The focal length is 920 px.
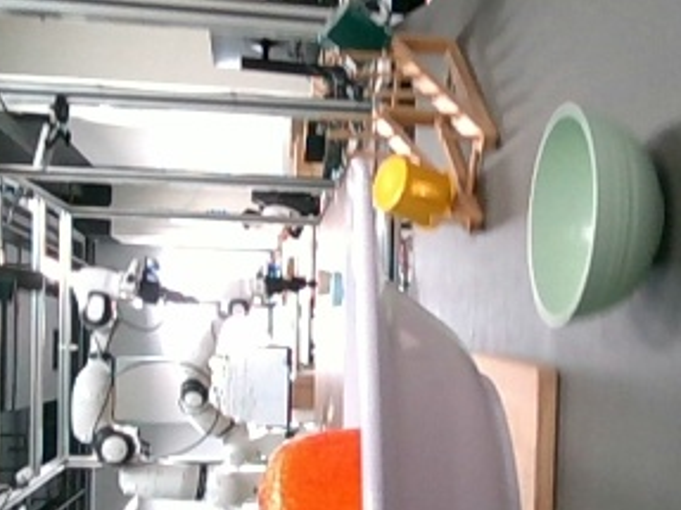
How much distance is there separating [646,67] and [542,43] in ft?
0.78

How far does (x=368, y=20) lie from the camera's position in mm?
1195

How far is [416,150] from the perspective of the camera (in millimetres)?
1157

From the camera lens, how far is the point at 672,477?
502 millimetres

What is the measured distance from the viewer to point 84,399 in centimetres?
266.3

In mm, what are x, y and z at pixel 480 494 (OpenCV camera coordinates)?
(27, 46, 171)

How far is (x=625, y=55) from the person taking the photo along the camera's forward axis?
2.008 ft

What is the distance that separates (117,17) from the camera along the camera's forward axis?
150.1 centimetres

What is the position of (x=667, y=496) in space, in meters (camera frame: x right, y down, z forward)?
(0.190, 0.140, 0.507)

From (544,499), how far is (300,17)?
3.319 ft

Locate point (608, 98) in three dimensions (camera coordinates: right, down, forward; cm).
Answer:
(18.8, -10.9, 63.9)

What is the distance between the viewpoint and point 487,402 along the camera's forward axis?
0.18m

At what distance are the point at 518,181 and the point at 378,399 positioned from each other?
0.72 metres

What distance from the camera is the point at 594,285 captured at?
1.699ft

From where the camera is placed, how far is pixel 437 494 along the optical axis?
166 mm
